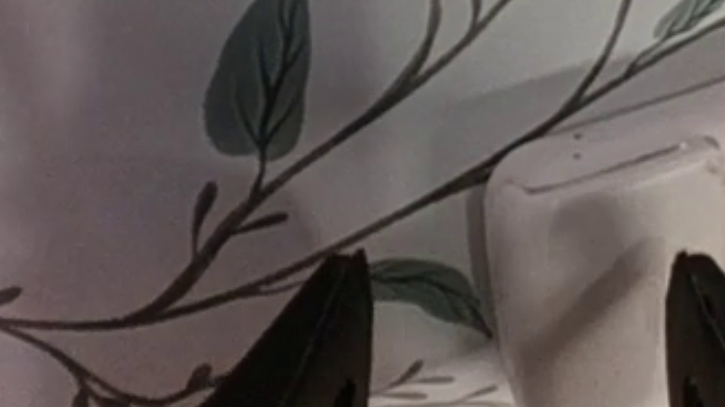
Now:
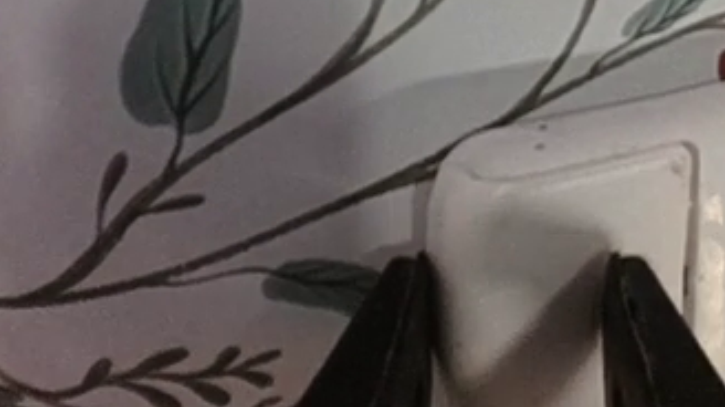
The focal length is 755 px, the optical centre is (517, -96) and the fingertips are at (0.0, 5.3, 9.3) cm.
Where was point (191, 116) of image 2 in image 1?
[271, 144]
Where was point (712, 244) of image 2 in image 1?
out of view
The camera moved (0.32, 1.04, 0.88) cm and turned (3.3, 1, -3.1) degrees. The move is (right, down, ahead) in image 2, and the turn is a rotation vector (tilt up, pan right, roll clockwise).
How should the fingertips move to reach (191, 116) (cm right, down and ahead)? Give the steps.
Same point in image 1: (271, 144)
Lens distortion: significant, but it mostly cancels in the depth
Corrected for the turn = (271, 144) rotated by (-3.3, -1, 3.1) degrees = (237, 180)
Parallax in y = 180 - 116 = 64 px
Pixels from centre = 180 - (-96) = 276 px
Depth = (focal length * move down - pixels from centre * move ahead) / parallax = (755 * 1.04 - 276 * 0.88) / 64 = (785.2 - 242.88) / 64 = 542.32 / 64 = 8.5 cm
Right of the camera ~ -4.0 cm
Down from the camera ~ 2.6 cm
Offset = (right, down, depth) - fingertips = (-4.0, 2.6, 8.5) - (0.0, 5.3, 9.3) = (-4.0, -2.7, -0.8) cm
Would closing now pinch that exact spot? no
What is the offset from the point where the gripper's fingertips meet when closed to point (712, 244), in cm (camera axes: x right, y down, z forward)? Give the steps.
Same point in image 1: out of view, so can't triangulate
Estimated depth ~ 9.7 cm
Right of the camera ~ 2.8 cm
Down from the camera ~ 4.8 cm
Offset = (right, down, depth) - fingertips = (2.8, 4.8, 9.7) - (0.0, 5.3, 9.3) = (2.8, -0.5, 0.4) cm
Would closing now pinch that exact spot? maybe
